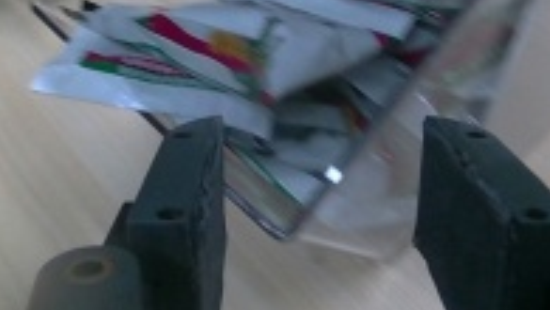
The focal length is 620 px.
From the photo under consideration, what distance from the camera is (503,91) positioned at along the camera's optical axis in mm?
176

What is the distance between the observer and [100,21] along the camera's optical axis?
7.66 inches

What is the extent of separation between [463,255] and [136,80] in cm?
11.3

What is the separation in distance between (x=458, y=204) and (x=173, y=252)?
0.041 meters

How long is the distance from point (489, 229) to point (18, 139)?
237 mm

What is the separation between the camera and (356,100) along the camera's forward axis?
0.636 feet

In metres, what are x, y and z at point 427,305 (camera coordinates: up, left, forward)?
(-0.050, -0.050, 0.205)

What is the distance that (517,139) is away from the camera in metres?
0.215

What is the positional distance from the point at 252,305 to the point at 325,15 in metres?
0.100

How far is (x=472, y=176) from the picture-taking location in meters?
0.084

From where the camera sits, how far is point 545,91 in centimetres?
20.5

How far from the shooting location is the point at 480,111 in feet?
0.598

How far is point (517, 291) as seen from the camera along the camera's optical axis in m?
0.076

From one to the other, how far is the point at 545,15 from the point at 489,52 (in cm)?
1.7

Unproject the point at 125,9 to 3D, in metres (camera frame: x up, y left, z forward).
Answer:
(0.048, 0.049, 0.199)

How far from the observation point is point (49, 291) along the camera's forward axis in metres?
0.066

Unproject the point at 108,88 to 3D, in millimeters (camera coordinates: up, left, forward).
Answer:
(18, 46, 169)

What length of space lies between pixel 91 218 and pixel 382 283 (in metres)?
0.113

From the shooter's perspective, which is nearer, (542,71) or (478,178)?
(478,178)
